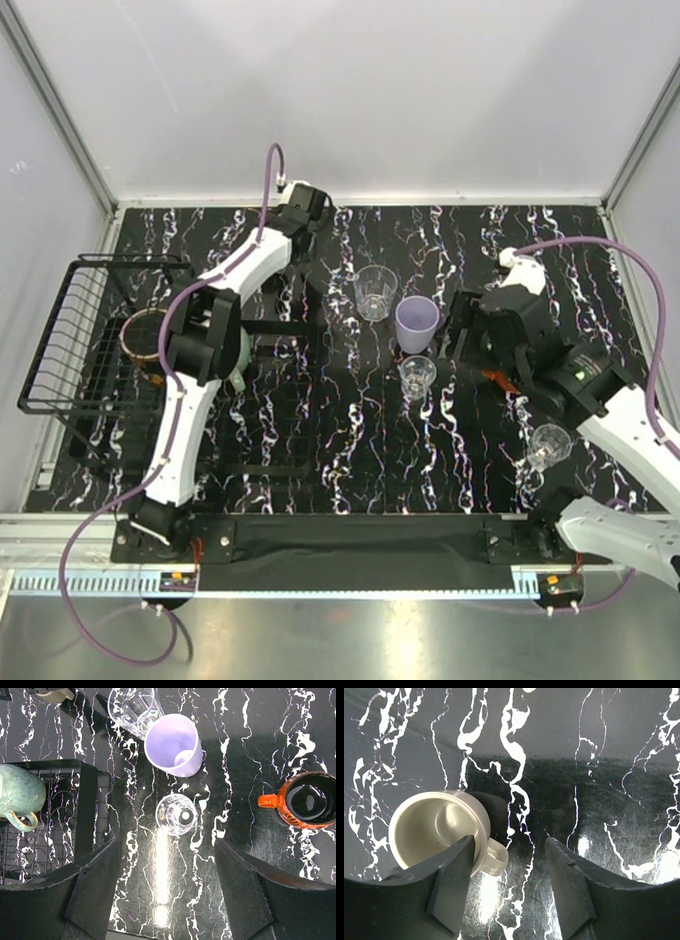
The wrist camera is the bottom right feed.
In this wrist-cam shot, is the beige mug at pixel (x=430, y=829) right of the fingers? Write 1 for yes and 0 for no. 0
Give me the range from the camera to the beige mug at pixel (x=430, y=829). ~172 millimeters
